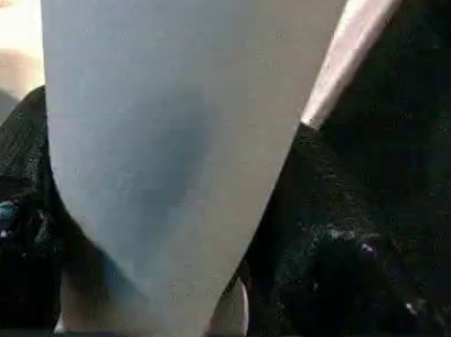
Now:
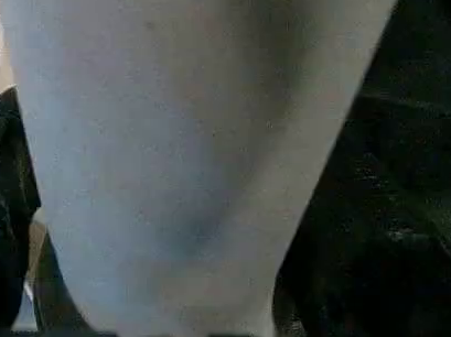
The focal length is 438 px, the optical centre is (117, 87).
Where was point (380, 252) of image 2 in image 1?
on the gripper
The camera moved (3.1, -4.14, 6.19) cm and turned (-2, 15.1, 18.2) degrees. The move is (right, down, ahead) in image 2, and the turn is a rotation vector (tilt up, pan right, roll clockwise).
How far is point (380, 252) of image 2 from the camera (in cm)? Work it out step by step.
In image 1: it moves with the camera, so can't triangulate
Estimated depth ≈ 5.8 cm
